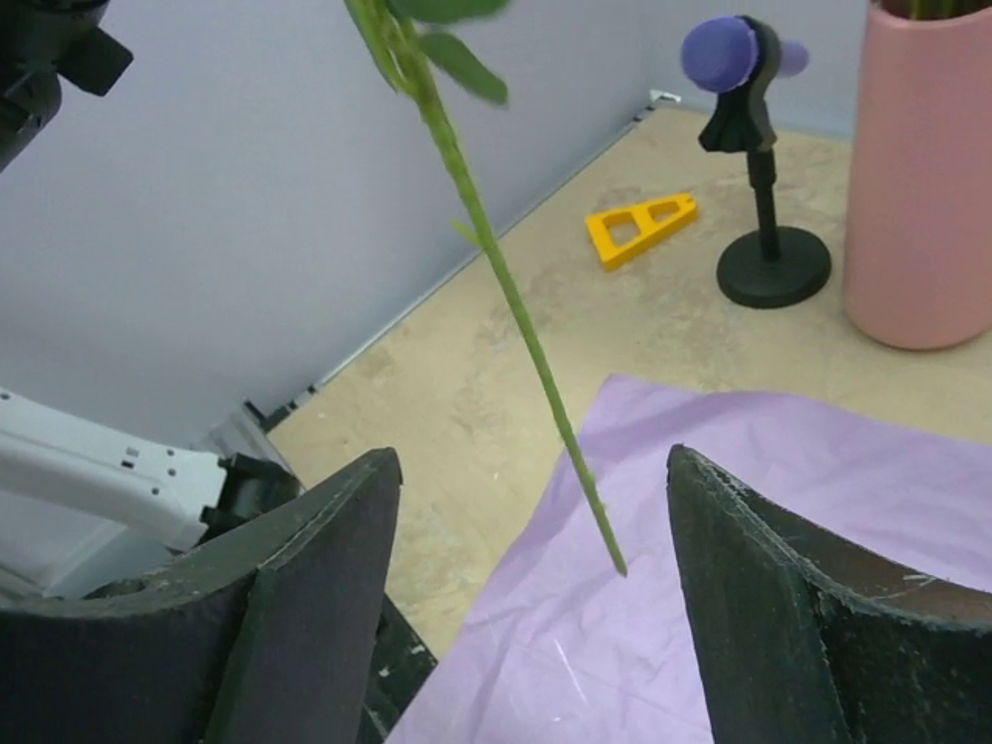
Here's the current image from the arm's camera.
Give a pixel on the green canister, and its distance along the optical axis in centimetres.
Not found
